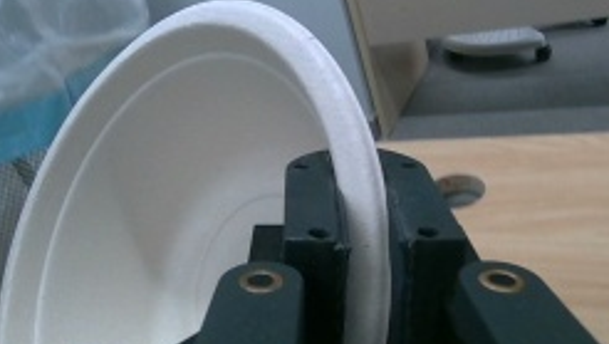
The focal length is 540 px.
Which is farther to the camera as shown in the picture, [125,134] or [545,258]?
[545,258]

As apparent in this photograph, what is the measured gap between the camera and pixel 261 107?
176mm

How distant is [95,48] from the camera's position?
28.4 centimetres

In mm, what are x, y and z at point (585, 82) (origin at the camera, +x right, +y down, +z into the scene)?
(866, -275, 1642)

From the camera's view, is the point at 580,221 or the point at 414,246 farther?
the point at 580,221

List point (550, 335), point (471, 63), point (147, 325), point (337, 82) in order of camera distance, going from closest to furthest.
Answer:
point (550, 335) → point (337, 82) → point (147, 325) → point (471, 63)

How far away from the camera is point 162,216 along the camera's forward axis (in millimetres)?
200

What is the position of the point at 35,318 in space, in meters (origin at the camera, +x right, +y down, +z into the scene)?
(-0.093, 0.051, 0.186)

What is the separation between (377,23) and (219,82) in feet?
4.808

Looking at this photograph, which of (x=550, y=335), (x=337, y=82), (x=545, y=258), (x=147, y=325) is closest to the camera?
(x=550, y=335)

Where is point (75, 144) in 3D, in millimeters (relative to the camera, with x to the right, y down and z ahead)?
(-85, -10, 198)

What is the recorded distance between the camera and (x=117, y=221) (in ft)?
0.660

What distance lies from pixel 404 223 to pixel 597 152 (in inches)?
16.27

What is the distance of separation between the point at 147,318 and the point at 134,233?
0.102 ft

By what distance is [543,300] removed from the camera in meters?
0.068

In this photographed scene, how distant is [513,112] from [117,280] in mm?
1604

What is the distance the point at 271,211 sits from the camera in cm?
18.5

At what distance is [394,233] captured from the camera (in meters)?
0.085

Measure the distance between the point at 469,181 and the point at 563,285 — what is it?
0.438 feet

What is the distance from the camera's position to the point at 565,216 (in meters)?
0.381

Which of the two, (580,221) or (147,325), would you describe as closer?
(147,325)

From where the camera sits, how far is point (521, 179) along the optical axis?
0.429 metres

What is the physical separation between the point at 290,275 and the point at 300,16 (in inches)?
64.08
